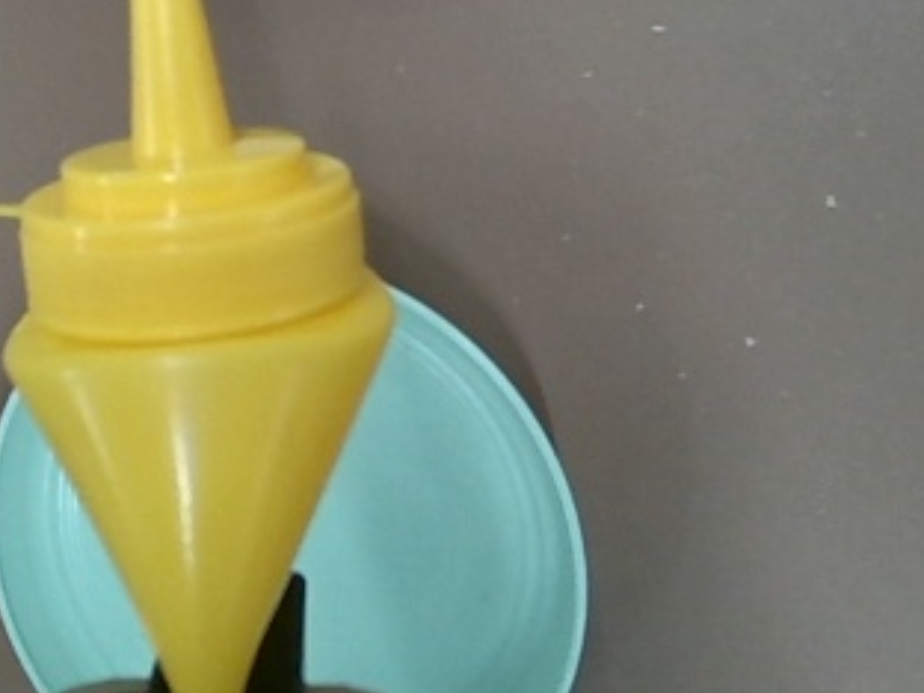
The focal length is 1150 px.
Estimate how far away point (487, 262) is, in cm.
35.2
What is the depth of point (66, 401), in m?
0.118
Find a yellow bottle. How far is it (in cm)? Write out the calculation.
Pixel: (193, 398)
Endpoints: (59, 458), (392, 324)
Size in the image = sqrt((392 - 59)**2 + (458 - 324)**2) = 359 px
True size ~ 3.8 cm
Distance from the camera = focal length * true size / size in the image = 1150 * 3.8 / 359 = 12.2 cm
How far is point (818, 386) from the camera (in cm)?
33.1
